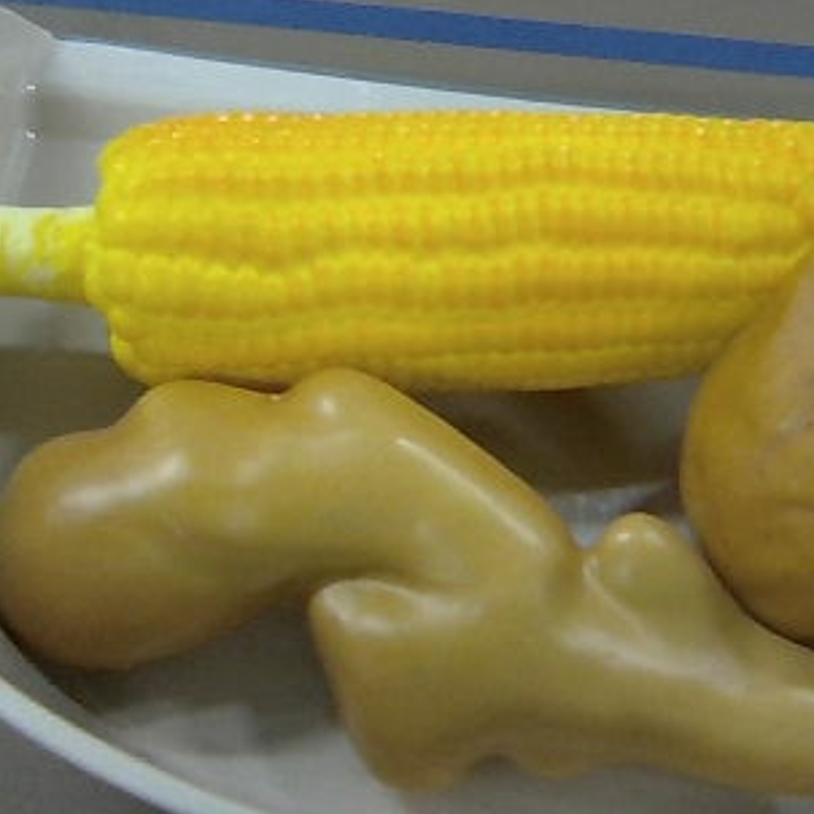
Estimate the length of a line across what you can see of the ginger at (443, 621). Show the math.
Physical span ≈ 5.0 cm
Edges: (387, 779), (500, 464)
Apparent span = √((500 - 387)² + (779 - 464)²) = 335 px
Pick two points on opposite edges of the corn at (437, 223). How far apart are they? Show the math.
Physical span ≈ 4.5 cm
Edges: (437, 111), (437, 389)
Apparent span = 389 - 111 = 278 px
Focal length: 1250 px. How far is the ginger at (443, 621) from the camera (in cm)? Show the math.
Depth = focal length × physical span / apparent span = 1250 × 5.0 / 335 = 18.7 cm
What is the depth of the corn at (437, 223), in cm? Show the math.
Depth = focal length × physical span / apparent span = 1250 × 4.5 / 278 = 20.2 cm
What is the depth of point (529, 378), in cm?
20.6
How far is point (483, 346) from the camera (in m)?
0.200
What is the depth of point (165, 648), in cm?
19.2
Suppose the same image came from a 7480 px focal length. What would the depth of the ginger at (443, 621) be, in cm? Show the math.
Depth = focal length × physical span / apparent span = 7480 × 5.0 / 335 = 111.6 cm
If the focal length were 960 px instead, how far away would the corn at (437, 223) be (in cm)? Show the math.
Depth = focal length × physical span / apparent span = 960 × 4.5 / 278 = 15.5 cm
